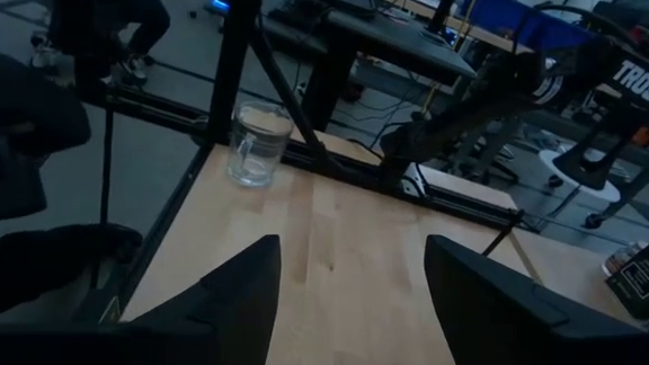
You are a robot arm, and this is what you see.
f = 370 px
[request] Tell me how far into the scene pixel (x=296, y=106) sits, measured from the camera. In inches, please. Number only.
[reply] 26.6
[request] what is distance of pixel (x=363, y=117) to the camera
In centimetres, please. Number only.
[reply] 310.8
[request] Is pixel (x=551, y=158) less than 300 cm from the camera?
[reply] Yes.
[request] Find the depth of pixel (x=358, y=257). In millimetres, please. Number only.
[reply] 598
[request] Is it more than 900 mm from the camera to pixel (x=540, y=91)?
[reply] No.
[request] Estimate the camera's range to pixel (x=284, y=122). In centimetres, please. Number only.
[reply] 66.8
